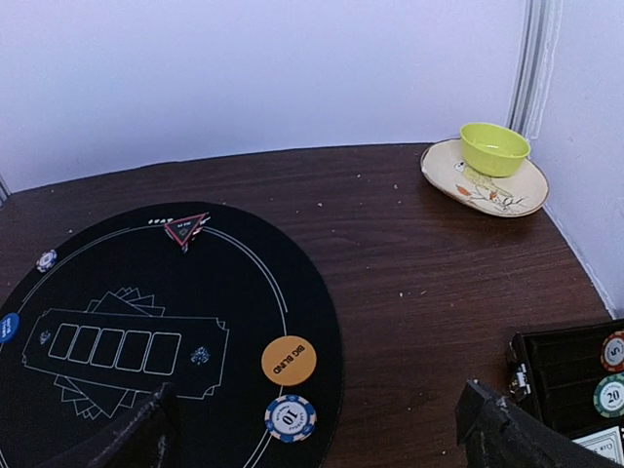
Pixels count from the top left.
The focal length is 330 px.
Pixel (533, 323) appears at a camera distance of 0.279 m.
The segment joining pixel (497, 358) and pixel (227, 428) has a length of 0.245 m.
The range from the camera to pixel (208, 205) is 0.454 m.
From pixel (533, 323) to pixel (287, 370) it is 0.249 m.
The camera is separated from pixel (557, 315) by 0.280 m.
The distance from the camera to pixel (497, 358) is 0.259 m.
The camera is separated from pixel (227, 428) by 0.232 m.
The z-distance from the camera to pixel (287, 370) is 0.267 m.
